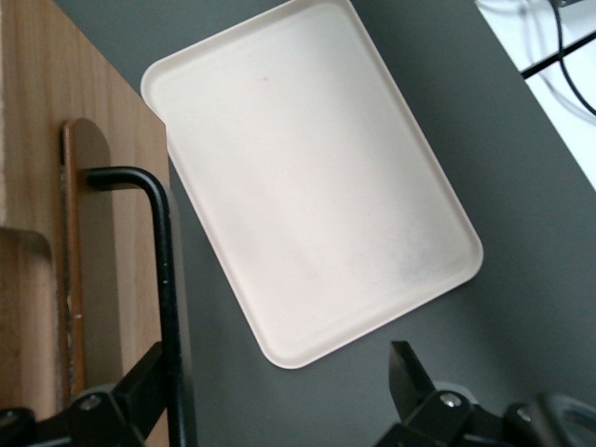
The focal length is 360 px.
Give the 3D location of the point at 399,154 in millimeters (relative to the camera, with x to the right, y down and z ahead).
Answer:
(114, -82, 421)

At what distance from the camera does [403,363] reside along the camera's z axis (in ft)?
0.39

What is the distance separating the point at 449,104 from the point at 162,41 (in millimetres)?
354

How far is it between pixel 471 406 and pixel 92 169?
164 millimetres

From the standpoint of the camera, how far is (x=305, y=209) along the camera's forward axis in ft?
1.35

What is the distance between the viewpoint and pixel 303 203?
0.41m

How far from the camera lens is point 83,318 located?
13.6 centimetres

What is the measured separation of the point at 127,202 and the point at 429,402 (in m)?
0.17

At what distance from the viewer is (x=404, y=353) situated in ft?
0.42

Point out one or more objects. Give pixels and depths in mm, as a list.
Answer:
- handle (167, 279): 137 mm

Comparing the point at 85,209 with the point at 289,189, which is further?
the point at 289,189

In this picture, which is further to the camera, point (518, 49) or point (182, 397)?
point (518, 49)

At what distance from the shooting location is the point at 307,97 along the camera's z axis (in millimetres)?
426

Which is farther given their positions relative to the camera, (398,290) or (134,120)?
(398,290)

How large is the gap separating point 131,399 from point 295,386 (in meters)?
0.32

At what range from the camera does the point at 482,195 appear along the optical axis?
419mm

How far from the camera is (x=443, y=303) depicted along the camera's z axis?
0.41 metres

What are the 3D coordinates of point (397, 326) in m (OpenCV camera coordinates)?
(0.107, 0.115, 0.403)
